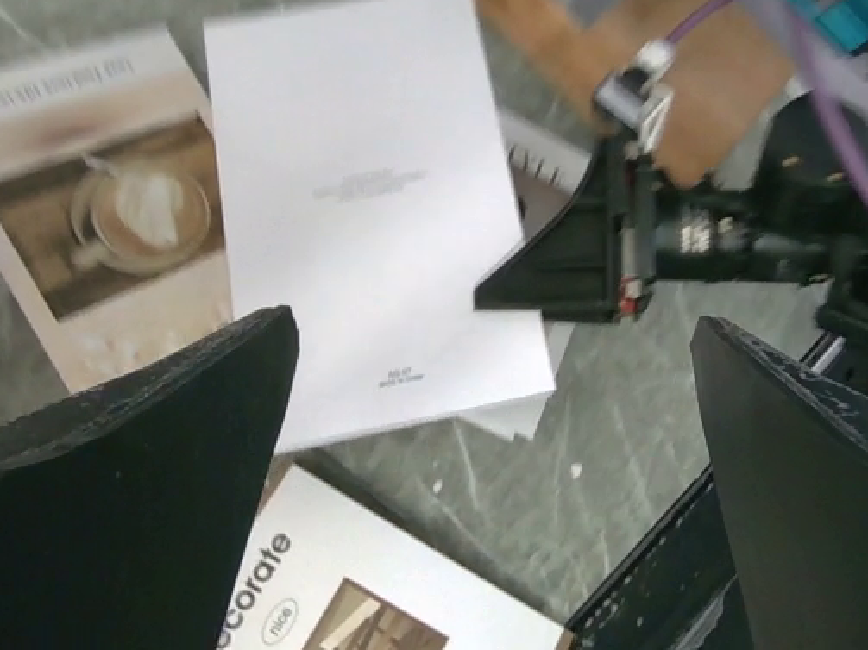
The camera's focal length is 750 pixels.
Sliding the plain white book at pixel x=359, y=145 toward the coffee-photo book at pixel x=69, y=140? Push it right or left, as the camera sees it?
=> left
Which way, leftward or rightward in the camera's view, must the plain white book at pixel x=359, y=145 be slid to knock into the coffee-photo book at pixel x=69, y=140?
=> leftward
